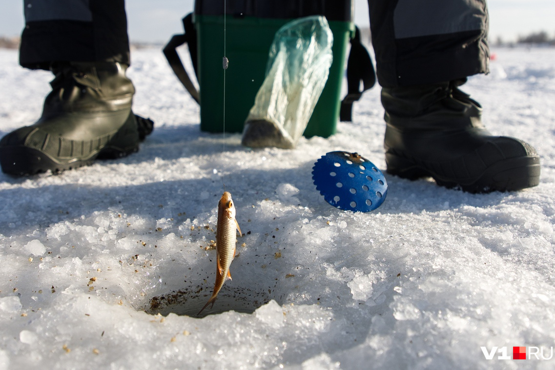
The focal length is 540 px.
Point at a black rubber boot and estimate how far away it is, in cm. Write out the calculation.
Location: (452, 141)
Edge pixels: (382, 104), (537, 182)
Apparent span = sqrt((537 - 382)^2 + (182 - 104)^2) = 174 px
True span ≈ 27.3 cm
Depth = focal length * true span / apparent span = 540 * 27.3 / 174 = 84.7 cm
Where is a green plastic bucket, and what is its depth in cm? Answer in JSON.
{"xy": [260, 39], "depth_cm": 113.8}
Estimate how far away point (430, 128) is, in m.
0.852
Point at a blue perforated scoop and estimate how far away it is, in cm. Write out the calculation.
Location: (349, 182)
Edge pixels: (314, 165), (385, 197)
Apparent span = sqrt((385 - 314)^2 + (197 - 165)^2) = 78 px
True span ≈ 11.2 cm
Depth = focal length * true span / apparent span = 540 * 11.2 / 78 = 77.5 cm
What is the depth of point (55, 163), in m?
0.891
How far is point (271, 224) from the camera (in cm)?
73.0
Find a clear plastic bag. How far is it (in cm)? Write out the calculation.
Location: (290, 84)
Edge pixels: (262, 147), (318, 15)
Apparent span = sqrt((318 - 262)^2 + (147 - 15)^2) = 143 px
True span ≈ 28.5 cm
Depth = focal length * true span / apparent span = 540 * 28.5 / 143 = 107.6 cm
